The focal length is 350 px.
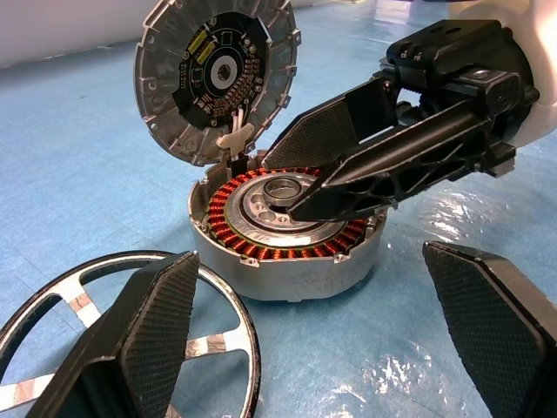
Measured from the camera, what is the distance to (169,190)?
0.215 metres

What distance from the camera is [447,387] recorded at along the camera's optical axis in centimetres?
12.9

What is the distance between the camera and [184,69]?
0.138 m

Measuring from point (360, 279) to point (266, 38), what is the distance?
11.8 centimetres

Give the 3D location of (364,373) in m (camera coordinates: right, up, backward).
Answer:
(0.033, -0.063, -0.132)

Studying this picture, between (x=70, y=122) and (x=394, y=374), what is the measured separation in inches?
12.05

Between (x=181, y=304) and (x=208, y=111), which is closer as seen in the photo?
(x=181, y=304)

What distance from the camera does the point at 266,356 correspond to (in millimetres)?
135

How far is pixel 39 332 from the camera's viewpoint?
0.137 meters

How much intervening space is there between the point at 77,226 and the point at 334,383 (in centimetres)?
15.6

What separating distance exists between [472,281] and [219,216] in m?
0.106

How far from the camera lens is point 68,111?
1.019 ft

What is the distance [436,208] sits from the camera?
0.205 meters

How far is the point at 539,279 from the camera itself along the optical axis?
168 mm

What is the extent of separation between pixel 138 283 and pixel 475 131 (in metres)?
0.114

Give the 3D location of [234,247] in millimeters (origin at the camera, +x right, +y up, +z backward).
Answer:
(-18, -15, -141)

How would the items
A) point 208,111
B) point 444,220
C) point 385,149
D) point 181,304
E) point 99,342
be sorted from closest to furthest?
point 99,342
point 181,304
point 385,149
point 208,111
point 444,220

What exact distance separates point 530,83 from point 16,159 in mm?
303

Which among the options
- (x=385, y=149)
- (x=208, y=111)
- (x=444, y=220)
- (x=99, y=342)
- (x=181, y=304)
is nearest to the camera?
(x=99, y=342)

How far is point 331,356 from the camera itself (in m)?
0.137

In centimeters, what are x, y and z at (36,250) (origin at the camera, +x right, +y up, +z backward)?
(-12.4, -2.0, -17.4)

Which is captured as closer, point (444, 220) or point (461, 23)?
point (461, 23)
